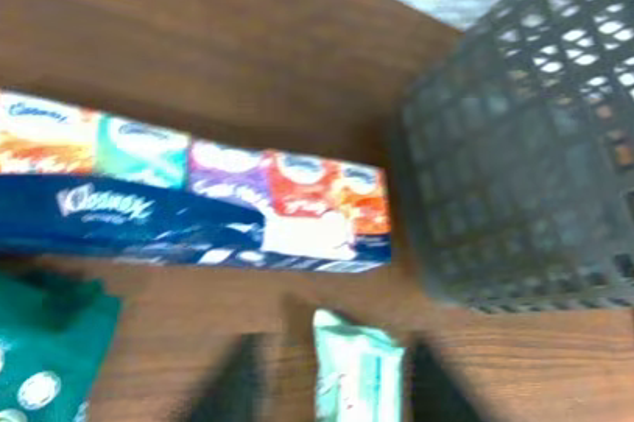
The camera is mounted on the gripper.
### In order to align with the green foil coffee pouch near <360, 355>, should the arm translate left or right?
right

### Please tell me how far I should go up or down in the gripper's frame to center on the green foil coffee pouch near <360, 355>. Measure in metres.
down by 0.192

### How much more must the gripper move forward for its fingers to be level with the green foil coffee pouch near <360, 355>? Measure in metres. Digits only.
0.191

